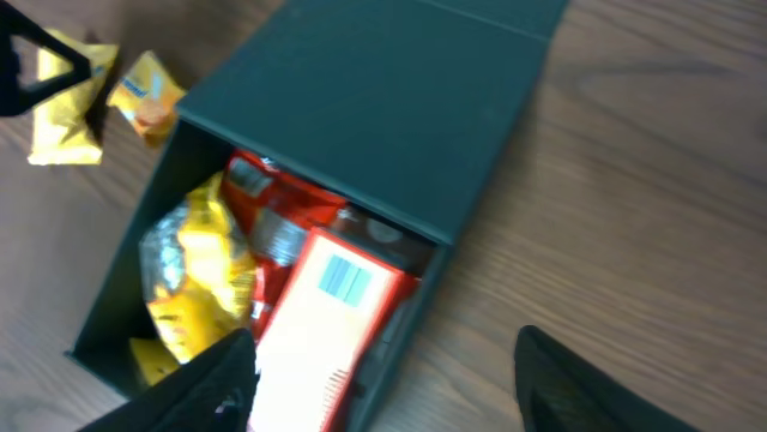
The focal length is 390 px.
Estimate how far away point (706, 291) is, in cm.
25.3
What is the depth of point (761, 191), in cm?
25.2
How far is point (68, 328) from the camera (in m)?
0.358
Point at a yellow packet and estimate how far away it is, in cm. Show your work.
Position in the image: (145, 96)
Endpoints: (129, 121), (171, 78)
Span in pixels = √((171 − 129)² + (121 − 78)²) = 60 px
True span ≈ 5.2 cm
Depth = focal length × true span / span in pixels = 390 × 5.2 / 60 = 33.8 cm
